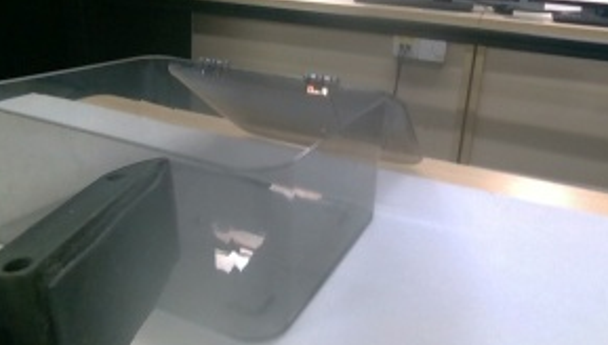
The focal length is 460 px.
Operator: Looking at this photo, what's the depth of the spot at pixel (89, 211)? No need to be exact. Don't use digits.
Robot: Seven centimetres.
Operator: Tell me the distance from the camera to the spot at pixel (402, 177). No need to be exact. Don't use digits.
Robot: Forty-two centimetres.
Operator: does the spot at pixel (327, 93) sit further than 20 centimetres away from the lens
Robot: Yes.
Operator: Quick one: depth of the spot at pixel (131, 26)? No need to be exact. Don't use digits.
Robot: One hundred forty-six centimetres.
